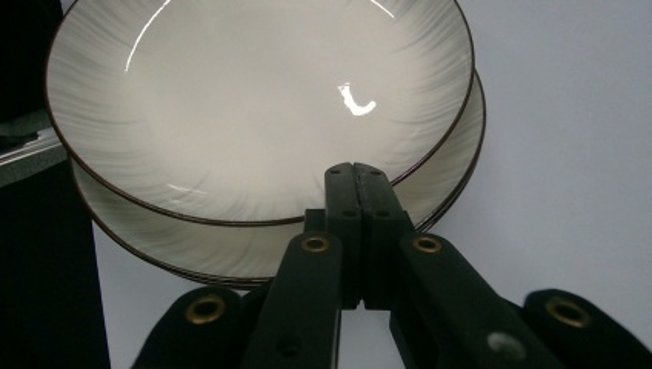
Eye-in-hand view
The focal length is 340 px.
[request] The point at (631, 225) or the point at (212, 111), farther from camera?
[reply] The point at (212, 111)
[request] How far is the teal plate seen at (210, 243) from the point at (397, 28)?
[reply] I can't answer that: there isn't a teal plate in the photo.
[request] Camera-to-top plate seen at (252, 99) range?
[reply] Approx. 7.6 in
